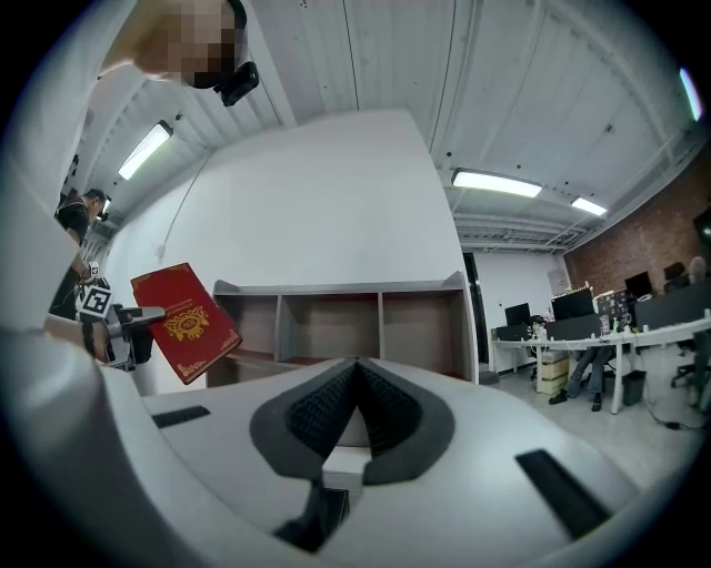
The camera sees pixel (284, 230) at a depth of 28.5 inches.
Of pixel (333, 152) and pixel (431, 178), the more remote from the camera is pixel (333, 152).
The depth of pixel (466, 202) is 84.5 inches.
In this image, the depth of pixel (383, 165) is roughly 31.5 inches.
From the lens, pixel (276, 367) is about 21.6 inches away.
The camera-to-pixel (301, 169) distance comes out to 33.5 inches.
